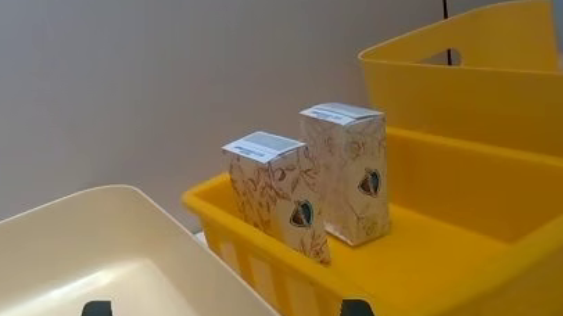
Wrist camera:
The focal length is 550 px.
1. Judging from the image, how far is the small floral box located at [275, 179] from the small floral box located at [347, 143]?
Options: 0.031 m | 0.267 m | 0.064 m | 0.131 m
0.064 m
